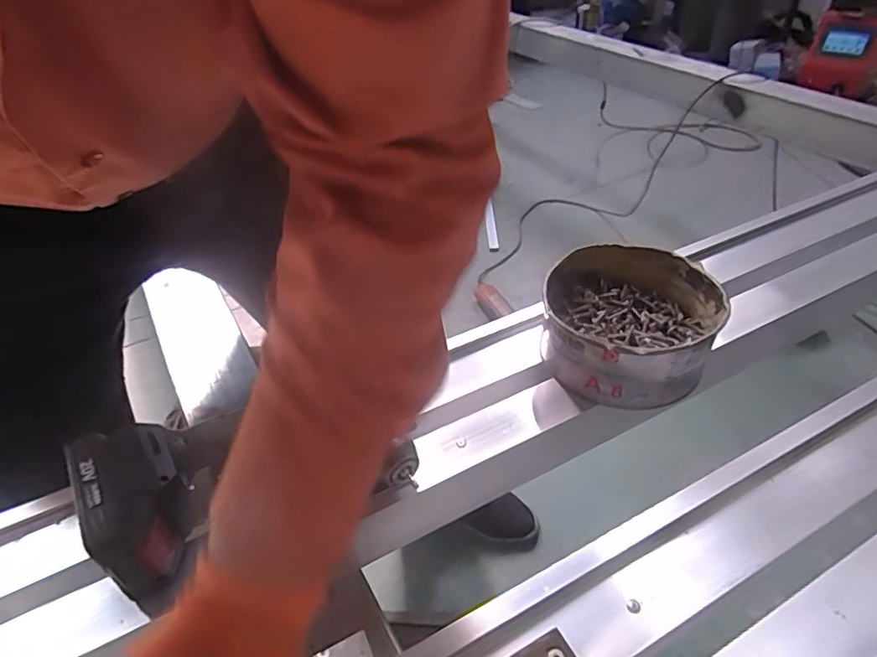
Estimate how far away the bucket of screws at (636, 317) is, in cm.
53.4
